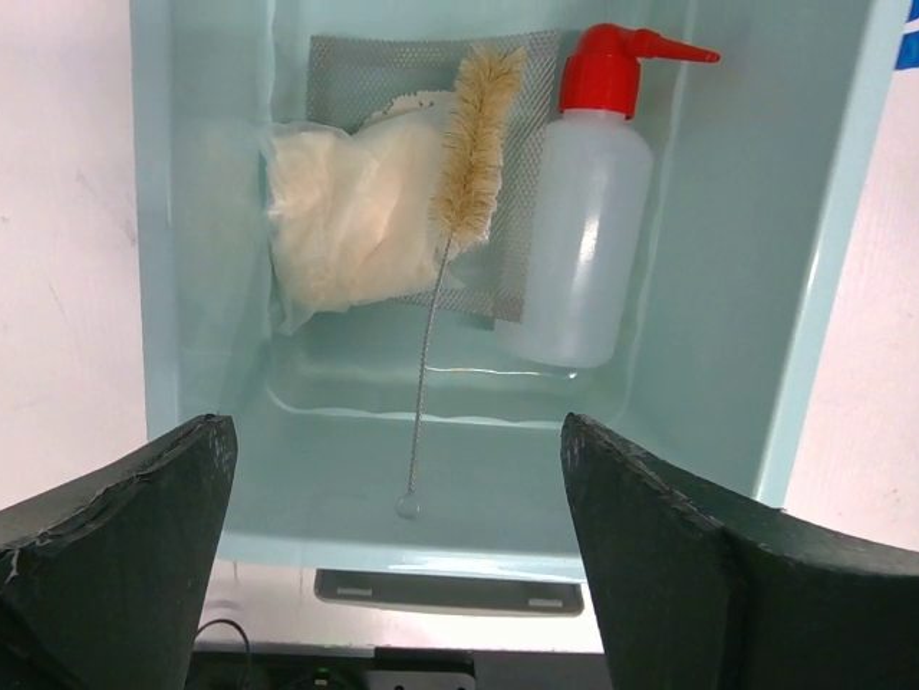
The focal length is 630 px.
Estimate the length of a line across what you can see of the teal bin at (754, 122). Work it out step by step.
Physical size ≈ 21.1 cm
Edge pixels: (142, 291), (833, 291)
Size in pixels = 833 - 142 = 691 px
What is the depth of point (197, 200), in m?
0.203
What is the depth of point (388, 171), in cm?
28.2
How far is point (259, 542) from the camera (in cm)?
21.4
